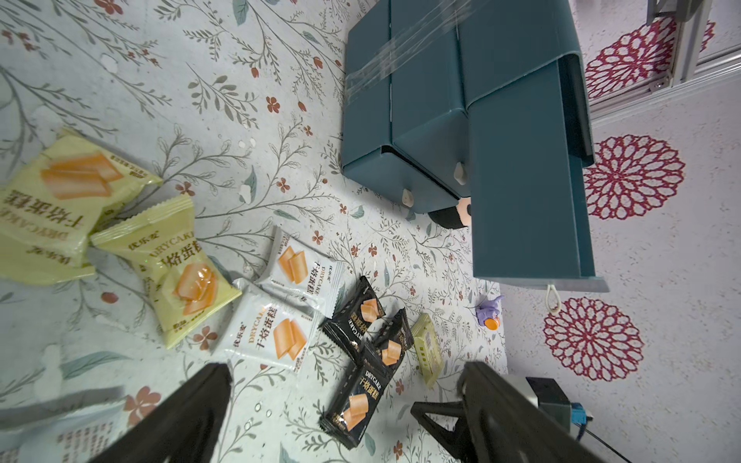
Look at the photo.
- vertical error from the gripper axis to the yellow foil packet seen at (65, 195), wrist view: 4.3 cm up
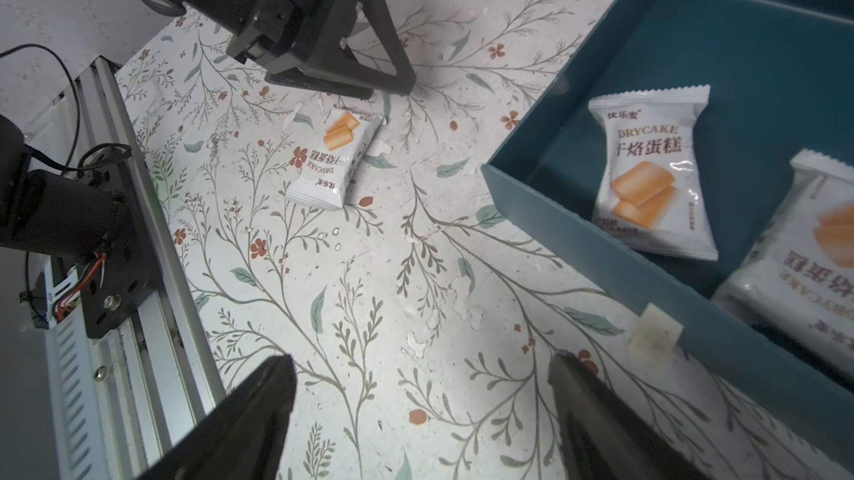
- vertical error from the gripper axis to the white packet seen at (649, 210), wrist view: 0.7 cm up
